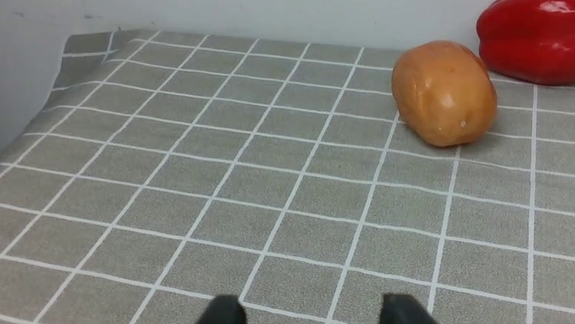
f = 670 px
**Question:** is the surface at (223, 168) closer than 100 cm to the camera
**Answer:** yes

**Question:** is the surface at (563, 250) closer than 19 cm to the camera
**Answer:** no

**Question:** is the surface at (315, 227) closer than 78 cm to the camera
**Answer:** yes

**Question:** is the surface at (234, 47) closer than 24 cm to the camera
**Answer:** no

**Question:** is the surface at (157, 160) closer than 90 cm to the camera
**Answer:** yes

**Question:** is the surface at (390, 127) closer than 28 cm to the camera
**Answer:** no

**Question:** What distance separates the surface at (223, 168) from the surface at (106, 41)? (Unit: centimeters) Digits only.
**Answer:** 26.4

